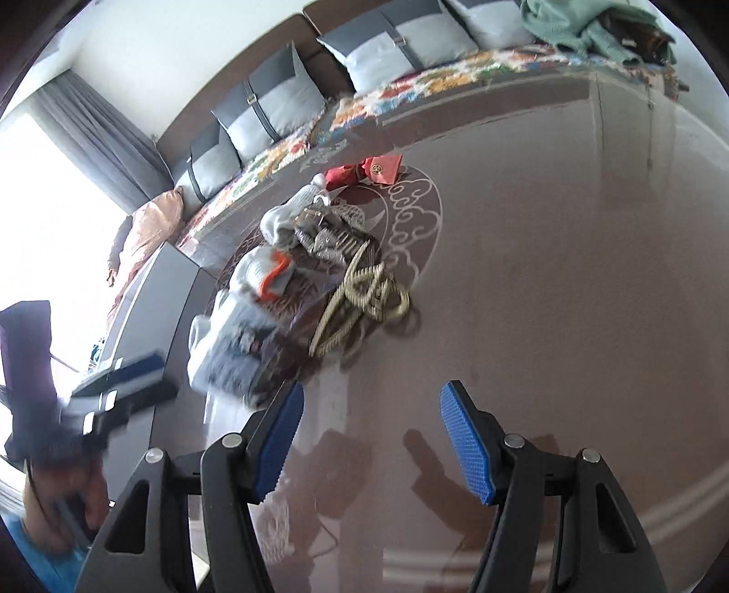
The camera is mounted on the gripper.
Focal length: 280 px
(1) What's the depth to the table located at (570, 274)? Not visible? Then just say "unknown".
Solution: 15 centimeters
